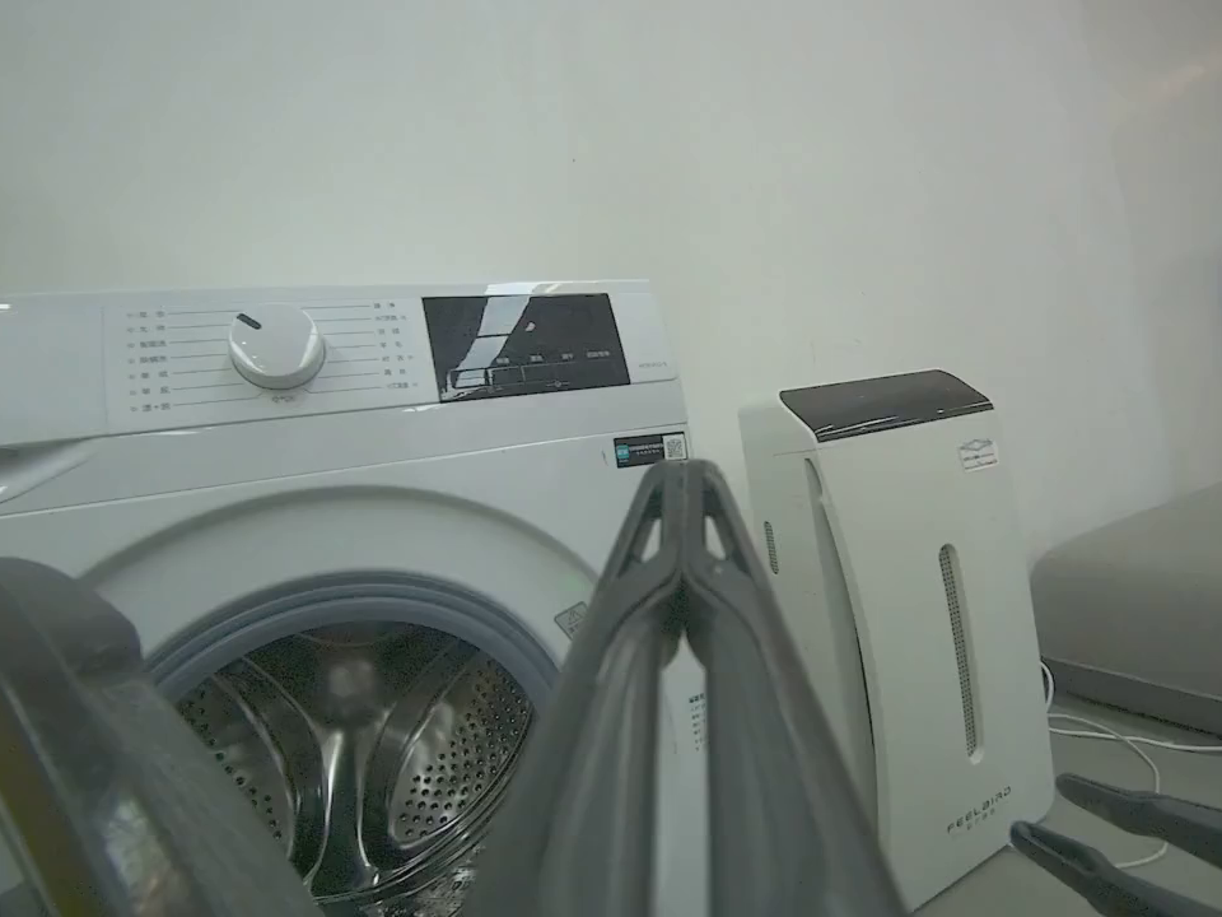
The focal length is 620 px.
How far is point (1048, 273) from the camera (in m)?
1.443
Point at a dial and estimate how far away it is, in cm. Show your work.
Position in the image: (276, 345)
Opposite edges: (276, 303), (276, 390)
Span in pixels = 390 - 303 = 87 px
Actual span ~ 5.9 cm
Distance from the camera = focal length * actual span / span in pixels = 620 * 5.9 / 87 = 42.0 cm
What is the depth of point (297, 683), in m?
0.720
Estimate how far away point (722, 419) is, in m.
1.086
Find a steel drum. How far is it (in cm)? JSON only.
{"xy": [369, 764], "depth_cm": 74.7}
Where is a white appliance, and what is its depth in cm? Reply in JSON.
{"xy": [903, 611], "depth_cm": 83.9}
